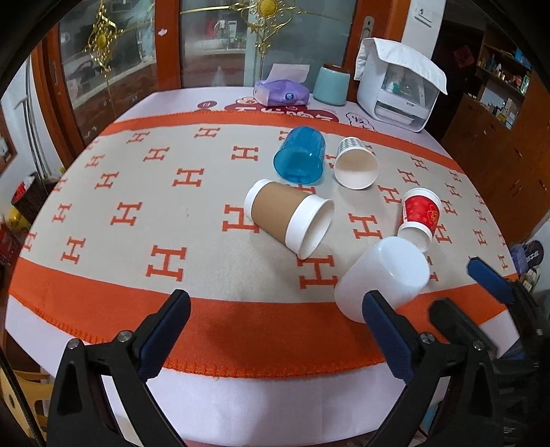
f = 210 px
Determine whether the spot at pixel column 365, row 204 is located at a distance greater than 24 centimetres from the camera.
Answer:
Yep.
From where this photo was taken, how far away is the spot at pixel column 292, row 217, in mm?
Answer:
196 millimetres.
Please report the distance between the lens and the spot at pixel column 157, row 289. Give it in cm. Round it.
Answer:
20 centimetres.
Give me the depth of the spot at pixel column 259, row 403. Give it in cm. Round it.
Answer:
15 centimetres.
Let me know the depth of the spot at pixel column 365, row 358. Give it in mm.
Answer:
176 millimetres.
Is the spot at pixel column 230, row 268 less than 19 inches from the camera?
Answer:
Yep.
